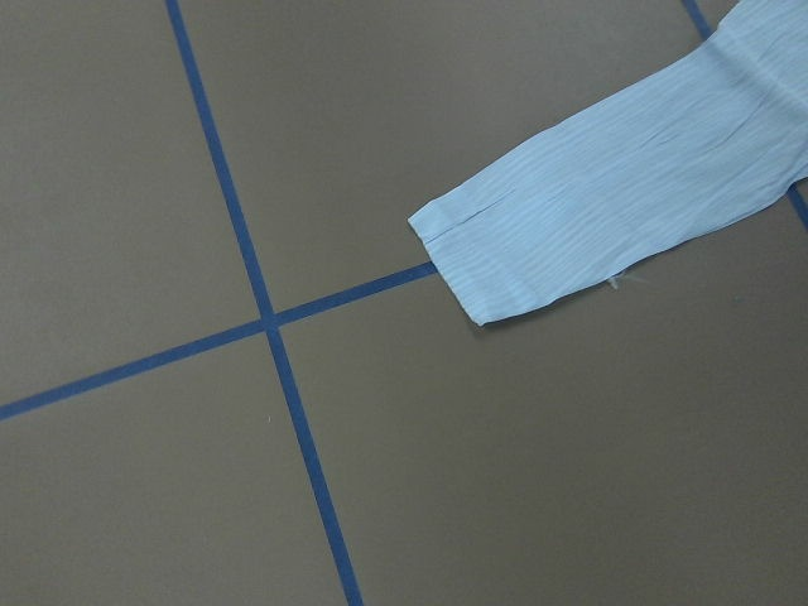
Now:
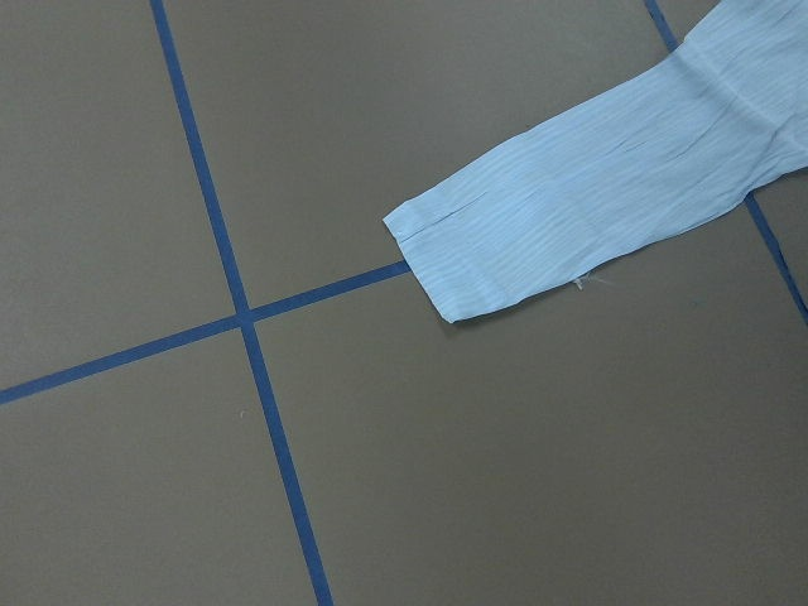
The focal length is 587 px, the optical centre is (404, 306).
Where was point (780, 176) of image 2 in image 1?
out of view
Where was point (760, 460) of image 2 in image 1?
out of view
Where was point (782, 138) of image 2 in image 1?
out of view
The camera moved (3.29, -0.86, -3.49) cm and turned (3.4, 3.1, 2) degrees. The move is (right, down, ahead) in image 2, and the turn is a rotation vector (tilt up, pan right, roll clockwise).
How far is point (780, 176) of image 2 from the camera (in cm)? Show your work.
Match in image 1: out of view, so can't triangulate
Depth by eye ≈ 46.5 cm
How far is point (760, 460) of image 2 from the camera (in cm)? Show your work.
Match in image 1: out of view, so can't triangulate
Depth by eye ≈ 41.8 cm
